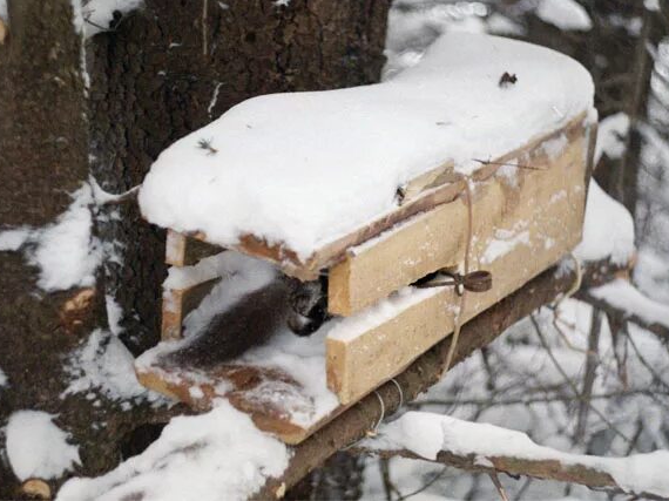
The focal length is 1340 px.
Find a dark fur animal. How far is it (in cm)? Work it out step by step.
Pixel: (254, 322)
Edges: (168, 360), (321, 288)
Size in pixels = √((321 − 168)² + (360 − 288)²) = 169 px
Actual size ≈ 17.0 cm
Depth = focal length × actual size ÷ size in pixels = 1340 × 17.0 ÷ 169 = 134.8 cm
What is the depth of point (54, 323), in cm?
137.3
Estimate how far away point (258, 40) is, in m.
1.572
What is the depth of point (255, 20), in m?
1.564
